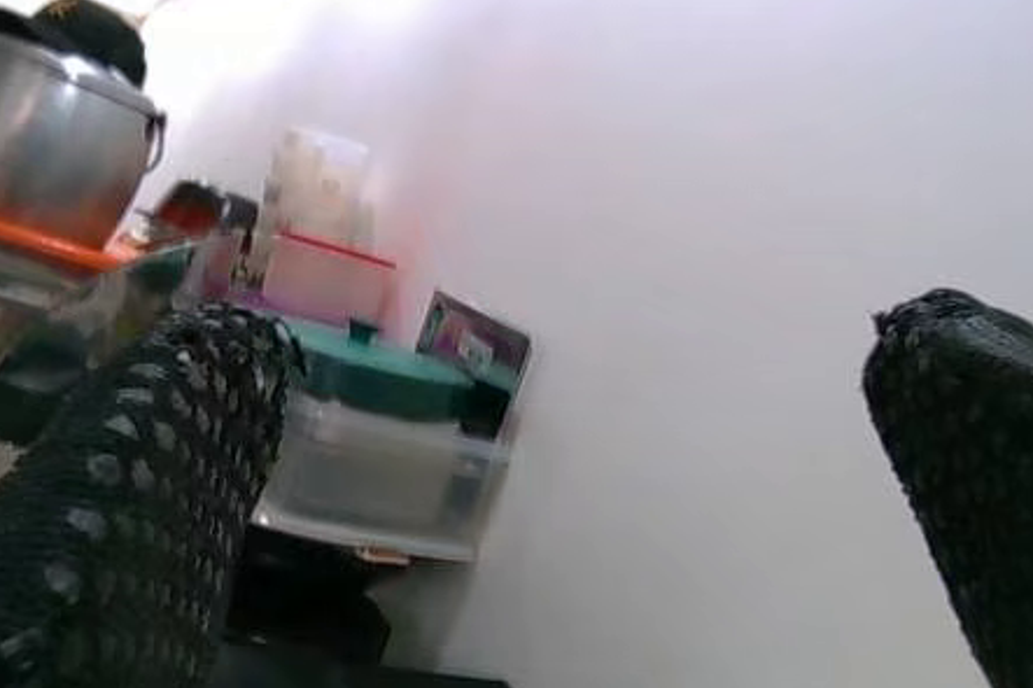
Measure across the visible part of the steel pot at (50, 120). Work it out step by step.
Real span ≈ 21.1 cm
Opposite edges: (17, 223), (71, 56)
Span in the image = √((71 - 17)² + (223 - 56)²) = 176 px
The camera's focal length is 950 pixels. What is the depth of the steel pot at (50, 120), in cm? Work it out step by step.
Depth = focal length × real span / span in the image = 950 × 21.1 / 176 = 113.9 cm
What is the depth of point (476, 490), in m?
1.073
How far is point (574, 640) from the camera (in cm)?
91.5
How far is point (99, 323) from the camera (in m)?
1.193
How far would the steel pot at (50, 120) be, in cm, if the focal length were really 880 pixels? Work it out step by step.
Depth = focal length × real span / span in the image = 880 × 21.1 / 176 = 105.5 cm
